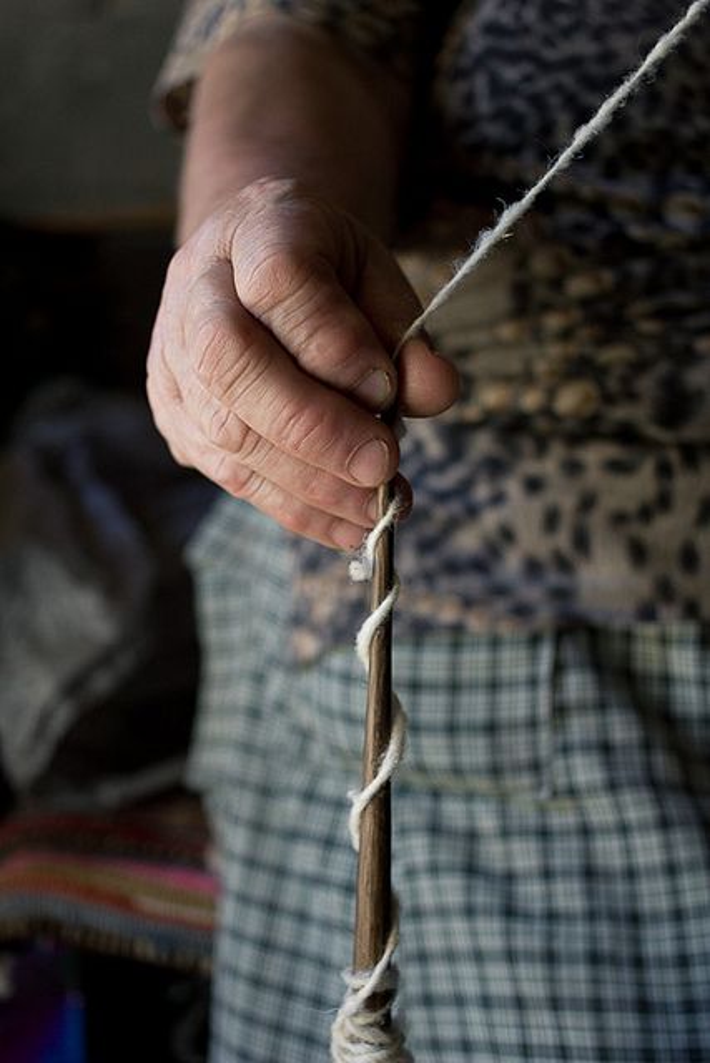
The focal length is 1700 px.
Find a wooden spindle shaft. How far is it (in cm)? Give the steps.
Location: (373, 753)
Edge pixels: (373, 1007), (388, 484)
Span in pixels = sqrt((388 - 373)^2 + (1007 - 484)^2) = 523 px
Real span ≈ 14.5 cm
Depth = focal length * real span / span in pixels = 1700 * 14.5 / 523 = 47.1 cm
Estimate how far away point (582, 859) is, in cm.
65.2
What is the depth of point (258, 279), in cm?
49.2
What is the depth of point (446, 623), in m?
0.666
